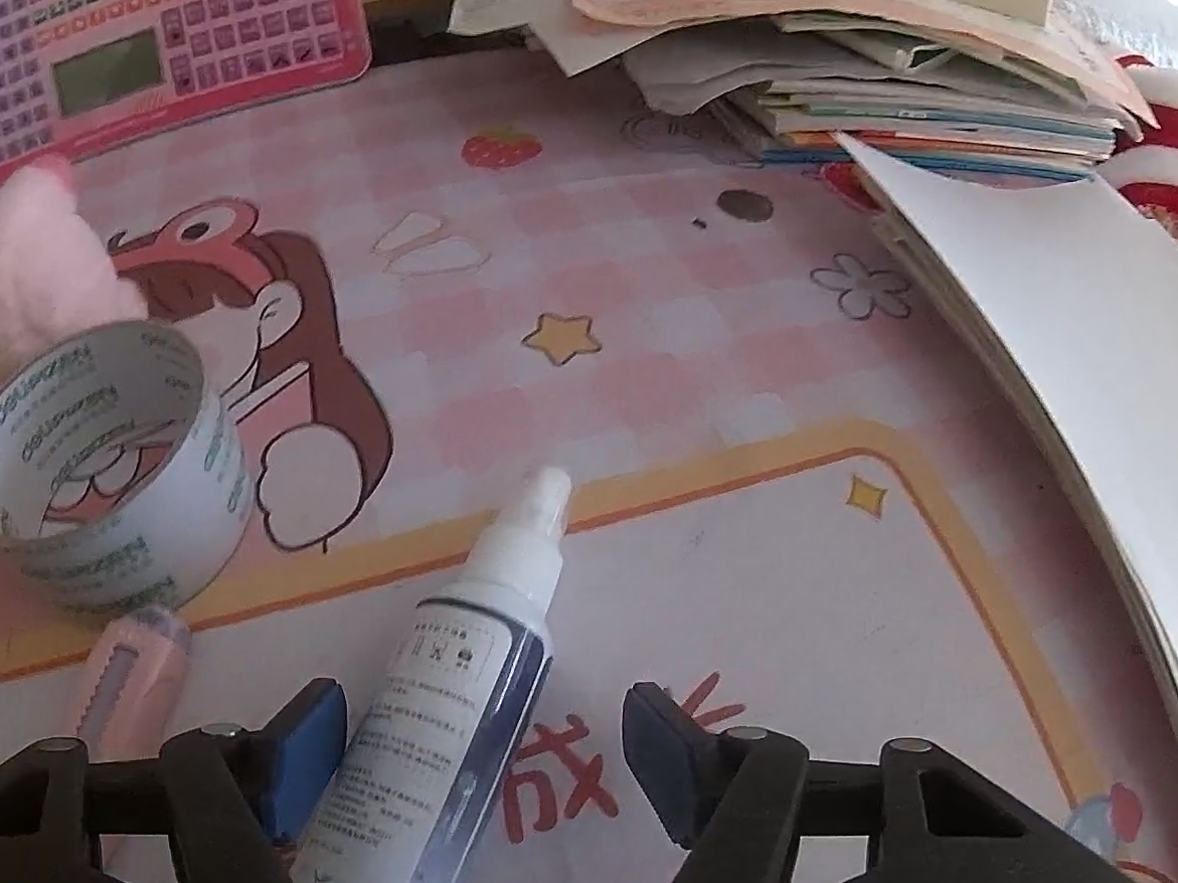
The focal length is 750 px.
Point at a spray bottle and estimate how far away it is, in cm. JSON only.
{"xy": [391, 834], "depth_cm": 12.9}
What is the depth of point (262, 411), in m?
0.238
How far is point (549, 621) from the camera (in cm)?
19.0
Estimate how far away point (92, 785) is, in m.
0.081
